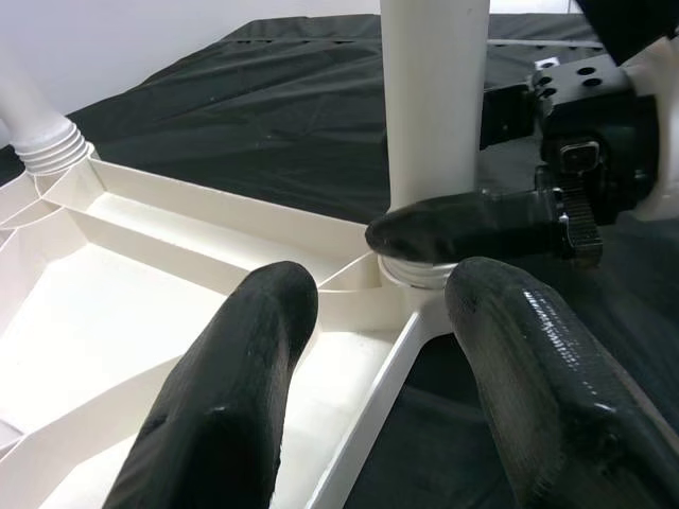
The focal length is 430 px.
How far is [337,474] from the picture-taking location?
15.2cm

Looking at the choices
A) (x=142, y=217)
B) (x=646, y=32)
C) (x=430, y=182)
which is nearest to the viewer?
(x=646, y=32)

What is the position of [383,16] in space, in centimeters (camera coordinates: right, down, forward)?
(1.4, -8.5, 15.3)

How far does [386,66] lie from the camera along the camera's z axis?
0.16m

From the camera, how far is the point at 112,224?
0.969 feet

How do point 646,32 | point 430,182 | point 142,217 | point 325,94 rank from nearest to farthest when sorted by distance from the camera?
point 646,32
point 430,182
point 142,217
point 325,94

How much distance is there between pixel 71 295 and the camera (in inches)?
11.16

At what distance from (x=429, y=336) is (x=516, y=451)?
0.14m

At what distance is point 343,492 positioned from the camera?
0.515 feet

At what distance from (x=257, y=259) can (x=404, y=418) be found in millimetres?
138

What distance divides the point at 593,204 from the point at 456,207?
0.166 ft

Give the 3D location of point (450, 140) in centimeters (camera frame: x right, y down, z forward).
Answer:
(4.2, -4.4, 16.7)

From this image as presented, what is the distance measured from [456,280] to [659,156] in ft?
0.35

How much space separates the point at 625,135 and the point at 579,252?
4.4 cm

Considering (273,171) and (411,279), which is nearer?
(411,279)

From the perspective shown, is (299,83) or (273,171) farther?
(299,83)

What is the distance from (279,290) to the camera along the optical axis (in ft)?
0.27

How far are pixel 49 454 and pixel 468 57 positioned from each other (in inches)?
8.97

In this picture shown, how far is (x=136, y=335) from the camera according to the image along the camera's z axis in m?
0.24

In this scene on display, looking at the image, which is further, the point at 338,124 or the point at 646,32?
the point at 338,124

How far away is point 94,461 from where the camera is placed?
191 mm

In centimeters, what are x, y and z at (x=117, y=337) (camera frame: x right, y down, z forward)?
(-12.9, 4.8, 24.6)

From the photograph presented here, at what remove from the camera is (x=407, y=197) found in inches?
7.34
